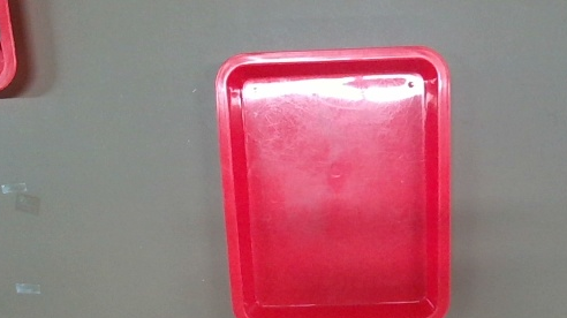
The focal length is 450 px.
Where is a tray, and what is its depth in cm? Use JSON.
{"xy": [335, 136], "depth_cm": 53.7}
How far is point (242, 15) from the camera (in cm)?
51.8
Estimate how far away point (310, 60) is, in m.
0.501
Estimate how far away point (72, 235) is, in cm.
56.3
